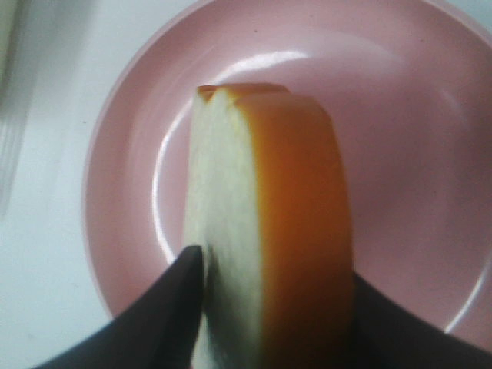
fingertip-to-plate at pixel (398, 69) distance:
10.7 centimeters.
